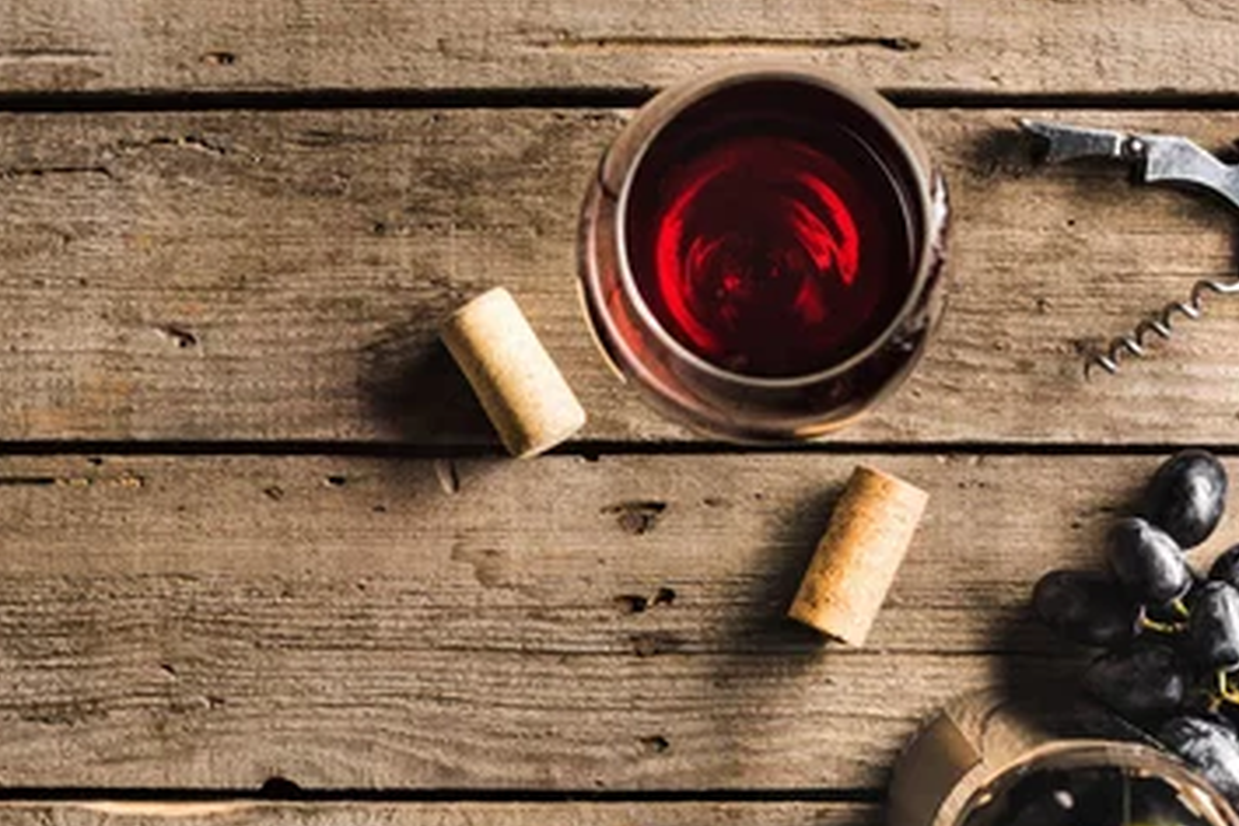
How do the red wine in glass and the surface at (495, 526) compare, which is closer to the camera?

The red wine in glass.

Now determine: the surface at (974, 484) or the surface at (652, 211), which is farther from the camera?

The surface at (974, 484).

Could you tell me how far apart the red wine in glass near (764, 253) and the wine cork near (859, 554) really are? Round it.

11 centimeters.

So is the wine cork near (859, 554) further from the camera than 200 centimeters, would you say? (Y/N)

N.

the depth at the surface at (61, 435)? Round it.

80 centimeters.

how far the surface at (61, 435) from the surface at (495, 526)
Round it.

12 centimeters.

